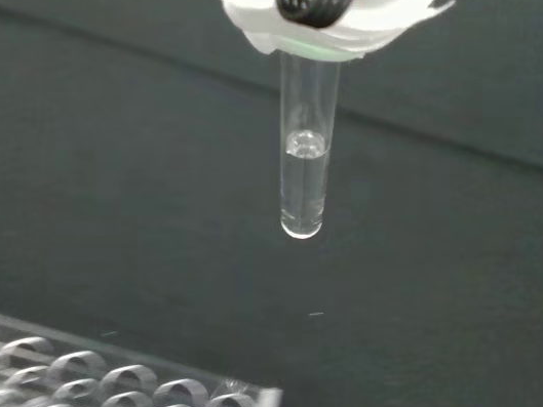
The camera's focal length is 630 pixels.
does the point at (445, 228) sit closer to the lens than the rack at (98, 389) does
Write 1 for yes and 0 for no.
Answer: 0
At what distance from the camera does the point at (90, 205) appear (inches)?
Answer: 16.5
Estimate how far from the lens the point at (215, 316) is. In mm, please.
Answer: 391
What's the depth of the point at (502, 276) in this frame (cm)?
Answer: 45.8
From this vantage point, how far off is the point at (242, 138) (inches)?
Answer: 19.1
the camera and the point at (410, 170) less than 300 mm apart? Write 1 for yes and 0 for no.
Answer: 0
